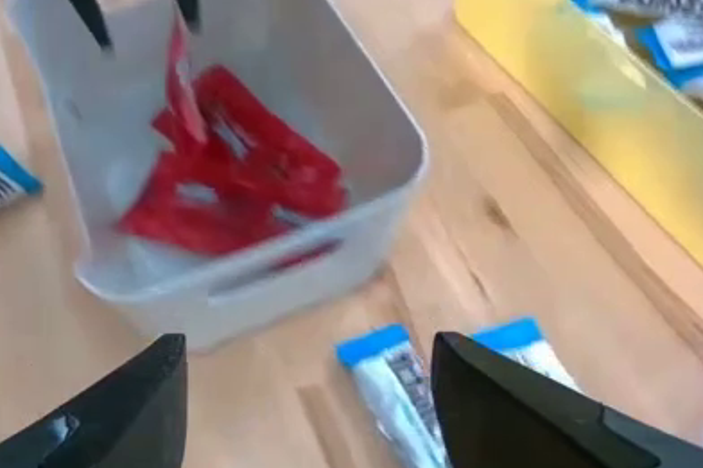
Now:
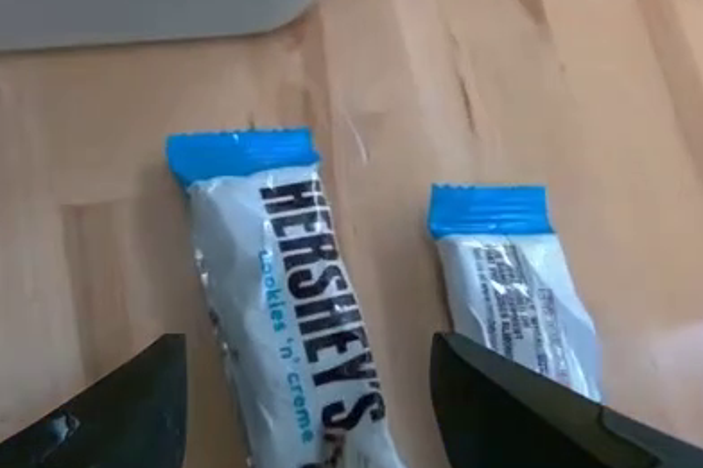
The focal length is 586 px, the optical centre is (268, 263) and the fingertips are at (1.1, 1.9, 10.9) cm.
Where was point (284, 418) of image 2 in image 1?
[426, 463]
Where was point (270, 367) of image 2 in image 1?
[412, 441]
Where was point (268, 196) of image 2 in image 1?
[388, 361]
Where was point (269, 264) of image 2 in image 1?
[399, 394]
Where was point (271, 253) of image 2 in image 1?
[398, 389]
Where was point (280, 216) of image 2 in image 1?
[397, 369]
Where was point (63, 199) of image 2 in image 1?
[296, 384]
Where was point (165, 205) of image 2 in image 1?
[343, 381]
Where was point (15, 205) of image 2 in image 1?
[277, 395]
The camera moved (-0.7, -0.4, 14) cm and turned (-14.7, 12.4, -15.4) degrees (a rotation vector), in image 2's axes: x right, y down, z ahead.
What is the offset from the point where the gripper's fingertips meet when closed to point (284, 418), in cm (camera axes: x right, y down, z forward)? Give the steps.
Match in image 1: (426, 463)
Lens distortion: small
With the camera's turn undone = (426, 463) rotated by (14.7, -12.4, 15.4) degrees = (257, 319)
Parallax in y = 319 - 418 = -99 px
Pixels from centre = 319 - 263 = 56 px
Depth = (focal length × move down - pixels from centre × move ahead) / parallax = (586 × (-0.4) - 56 × 14) / (-99) = (-234.4 - 784) / (-99) = -1018.4 / (-99) = 10.3 cm
Right of the camera = (x - centre x) × depth / focal length = (284 - 268) × 10.3 / 586 = 0.3 cm
Down from the camera = (y - centre y) × depth / focal length = (418 - 263) × 10.3 / 586 = 2.7 cm
Offset = (right, down, depth) - fingertips = (0.3, 2.7, 10.3) - (1.1, 1.9, 10.9) = (-0.8, 0.8, -0.6) cm
Between the fingers? yes
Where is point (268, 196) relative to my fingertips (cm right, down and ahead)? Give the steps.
Match in image 1: (388, 361)
Lens distortion: small, but the point shifts too little to triangulate reliably
Estimated depth ≈ 11.9 cm
Right of the camera = (x - centre x) × depth / focal length = (268 - 268) × 11.9 / 586 = 0.0 cm
Down from the camera = (y - centre y) × depth / focal length = (196 - 263) × 11.9 / 586 = -1.4 cm
Offset = (right, down, depth) - fingertips = (0.0, -1.4, 11.9) - (1.1, 1.9, 10.9) = (-1.1, -3.3, 1.0) cm
Between the fingers? no
